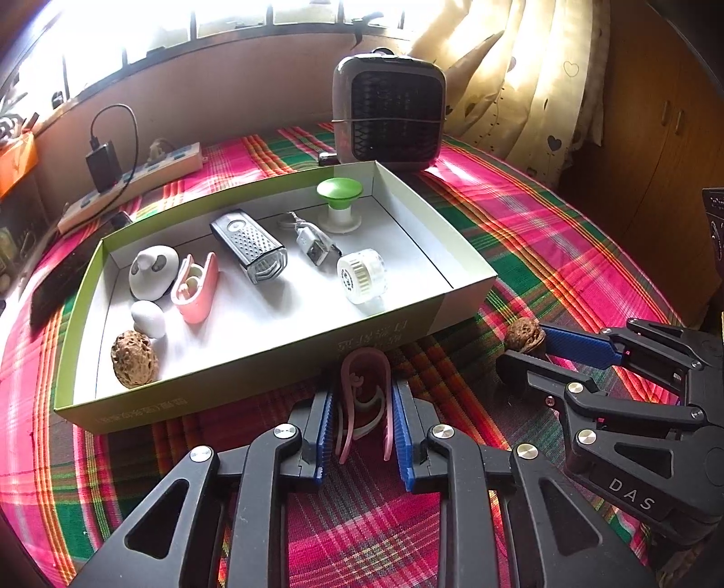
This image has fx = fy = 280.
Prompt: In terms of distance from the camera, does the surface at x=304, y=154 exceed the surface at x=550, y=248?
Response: yes

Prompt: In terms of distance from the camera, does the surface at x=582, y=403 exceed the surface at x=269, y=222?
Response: no

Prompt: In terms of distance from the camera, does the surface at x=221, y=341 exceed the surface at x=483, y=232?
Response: no

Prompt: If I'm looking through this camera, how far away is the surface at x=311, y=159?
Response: 30.0 cm

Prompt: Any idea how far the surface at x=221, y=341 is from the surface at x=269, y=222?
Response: 10.7 cm

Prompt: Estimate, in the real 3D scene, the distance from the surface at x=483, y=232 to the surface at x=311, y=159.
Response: 21.8 cm

